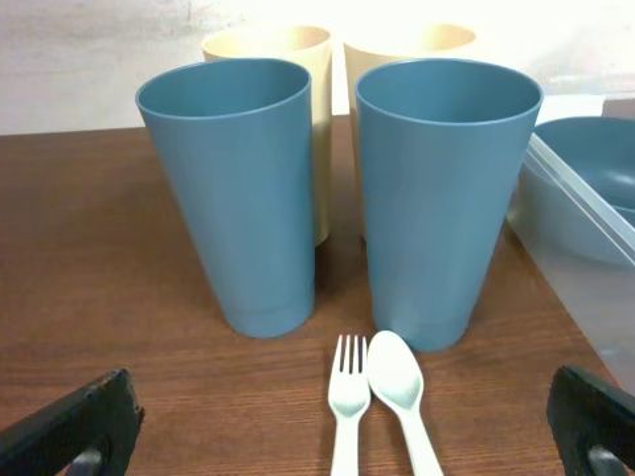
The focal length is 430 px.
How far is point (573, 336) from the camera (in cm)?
29.4
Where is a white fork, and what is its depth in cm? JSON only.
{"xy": [348, 381], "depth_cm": 26.7}
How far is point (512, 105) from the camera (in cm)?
22.3
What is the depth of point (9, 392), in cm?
27.5
